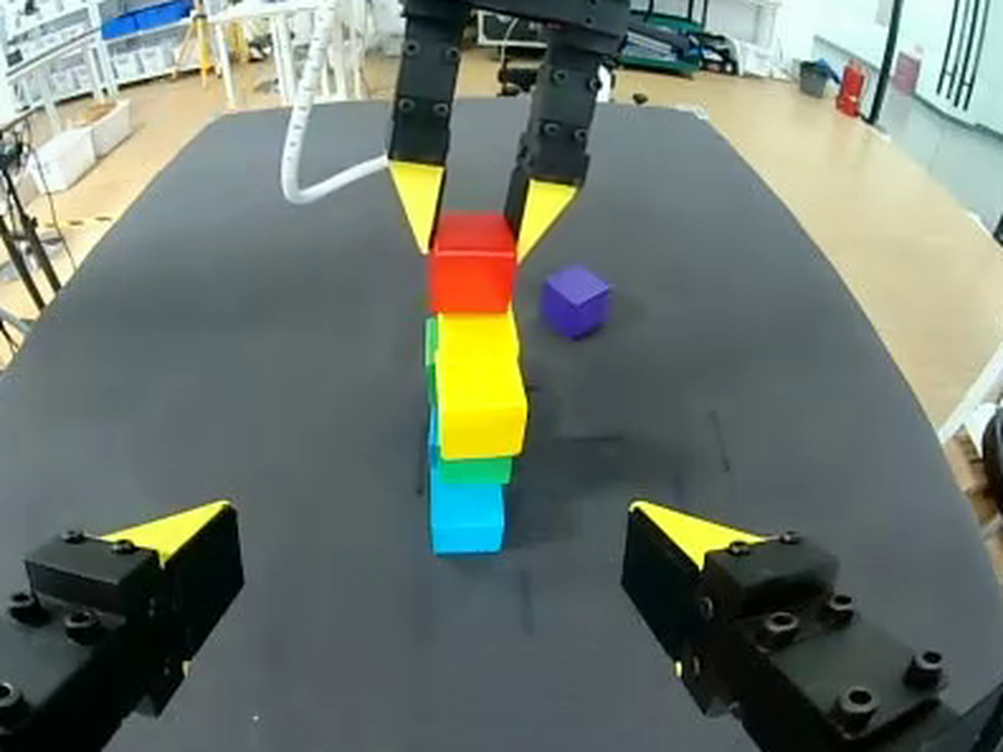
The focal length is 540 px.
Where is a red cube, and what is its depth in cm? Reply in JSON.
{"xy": [472, 251], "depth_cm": 19.7}
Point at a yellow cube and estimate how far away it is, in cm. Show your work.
Pixel: (477, 386)
Edge pixels: (482, 353), (482, 457)
Size in the image = 457 − 353 = 104 px
Actual size ≈ 3.8 cm
Distance from the camera = focal length × actual size / size in the image = 540 × 3.8 / 104 = 19.7 cm
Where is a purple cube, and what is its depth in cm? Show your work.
Pixel: (573, 292)
Edge pixels: (576, 267), (576, 338)
Size in the image = 338 − 267 = 71 px
Actual size ≈ 4.5 cm
Distance from the camera = focal length × actual size / size in the image = 540 × 4.5 / 71 = 34.2 cm
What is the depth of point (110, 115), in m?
2.583
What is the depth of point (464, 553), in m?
0.226
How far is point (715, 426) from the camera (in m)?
0.275
